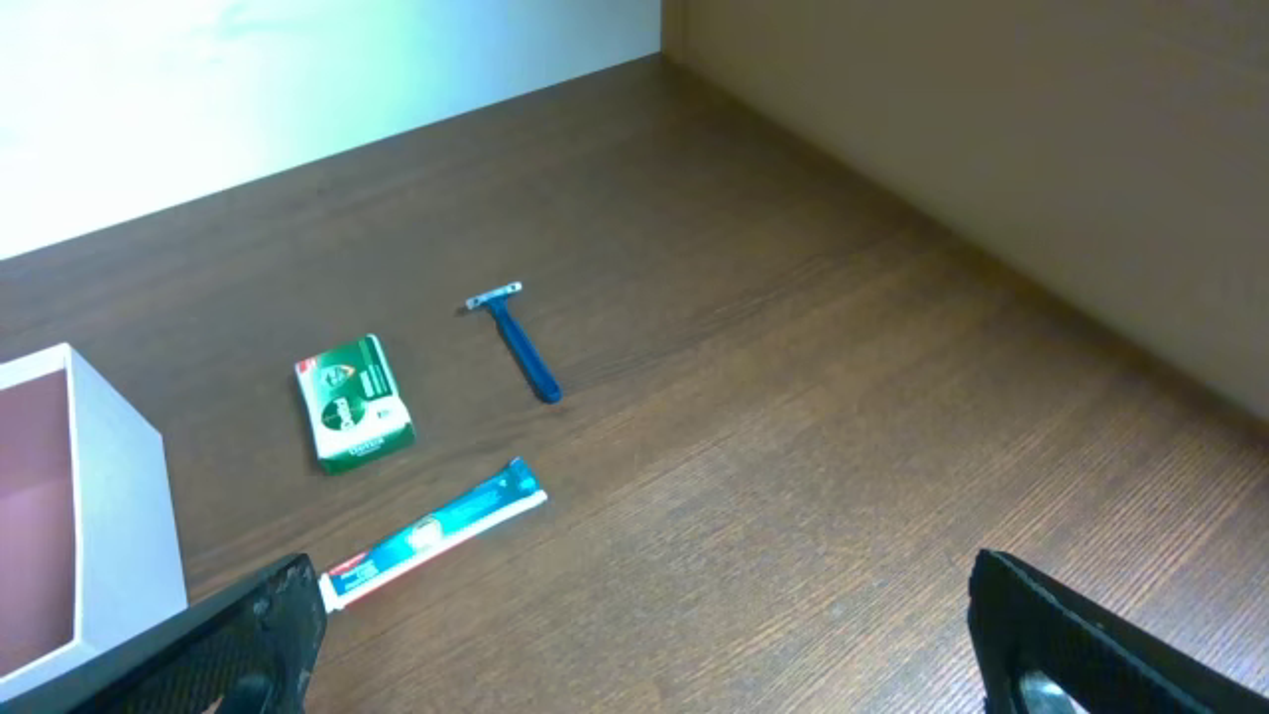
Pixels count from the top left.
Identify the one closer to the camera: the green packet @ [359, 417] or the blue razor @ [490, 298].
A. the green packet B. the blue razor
A.

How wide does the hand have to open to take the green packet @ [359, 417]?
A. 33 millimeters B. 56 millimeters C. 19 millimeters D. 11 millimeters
B.

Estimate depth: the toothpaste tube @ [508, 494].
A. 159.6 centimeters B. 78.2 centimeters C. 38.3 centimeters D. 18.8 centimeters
C.

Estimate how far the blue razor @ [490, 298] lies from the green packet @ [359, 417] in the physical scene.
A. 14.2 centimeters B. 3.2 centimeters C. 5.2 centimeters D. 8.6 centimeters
A.

